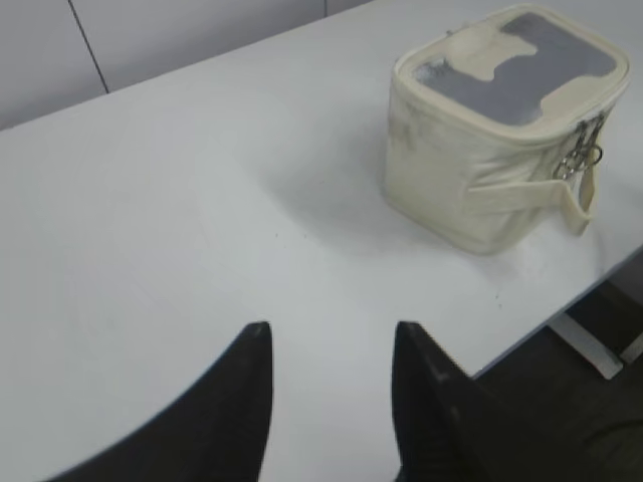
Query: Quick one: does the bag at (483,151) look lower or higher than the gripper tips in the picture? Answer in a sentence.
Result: The bag at (483,151) is higher in the picture.
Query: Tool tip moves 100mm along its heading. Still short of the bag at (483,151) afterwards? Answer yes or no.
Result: yes
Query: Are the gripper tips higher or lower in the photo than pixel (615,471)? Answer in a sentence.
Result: In the photo, the gripper tips appear higher than pixel (615,471).
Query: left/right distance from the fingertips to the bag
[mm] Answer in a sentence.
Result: My estimate is 116mm right.
